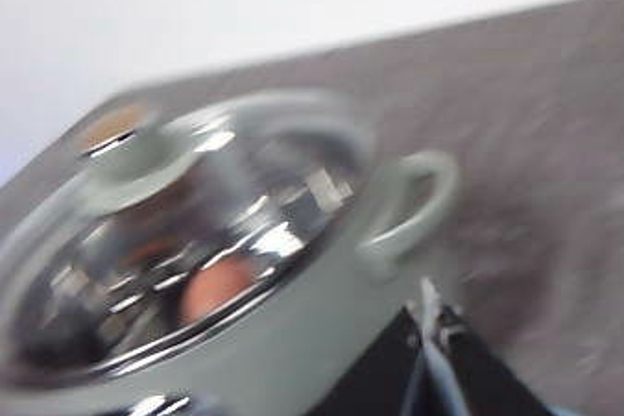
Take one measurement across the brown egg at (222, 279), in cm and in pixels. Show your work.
Actual span ≈ 4.2 cm
Edges: (182, 307), (246, 264)
Span in pixels = √((246 - 182)² + (307 - 264)²) = 77 px
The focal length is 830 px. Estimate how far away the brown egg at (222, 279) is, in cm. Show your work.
Distance from the camera = focal length · actual span / span in pixels = 830 · 4.2 / 77 = 45.3 cm
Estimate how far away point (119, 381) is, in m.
0.34
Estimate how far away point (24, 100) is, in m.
1.21
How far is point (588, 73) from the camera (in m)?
0.69
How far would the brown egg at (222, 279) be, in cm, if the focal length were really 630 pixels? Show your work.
Distance from the camera = focal length · actual span / span in pixels = 630 · 4.2 / 77 = 34.4 cm
